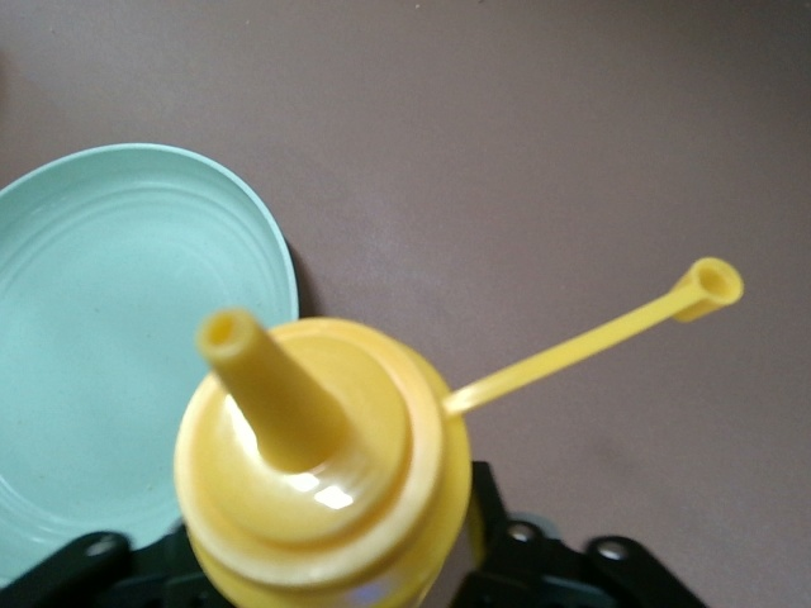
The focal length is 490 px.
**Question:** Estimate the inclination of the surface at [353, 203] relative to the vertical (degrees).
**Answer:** 90°.

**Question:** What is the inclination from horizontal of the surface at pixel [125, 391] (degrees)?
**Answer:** 2°.

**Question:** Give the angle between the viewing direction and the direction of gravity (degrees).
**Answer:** 19°.

